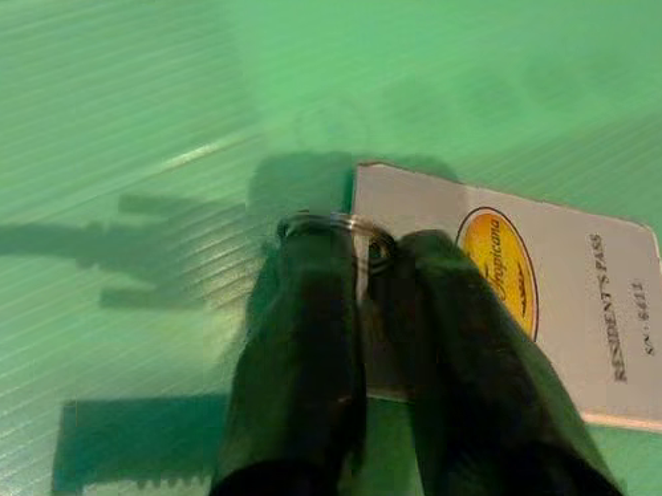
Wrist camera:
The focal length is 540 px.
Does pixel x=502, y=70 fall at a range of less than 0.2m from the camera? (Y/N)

Y

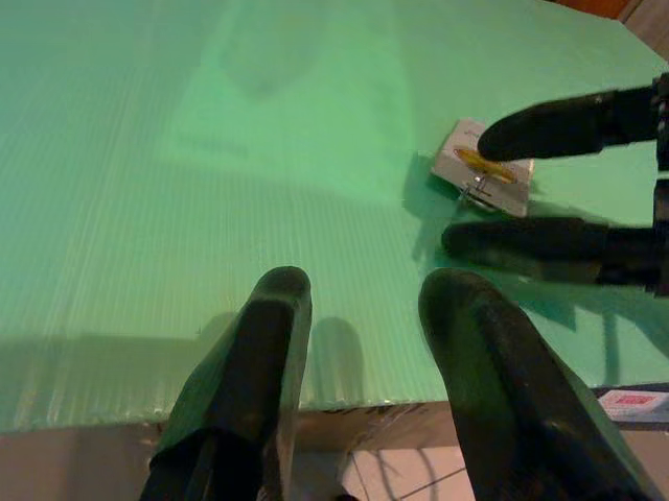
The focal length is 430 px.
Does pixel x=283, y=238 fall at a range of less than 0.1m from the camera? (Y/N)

N

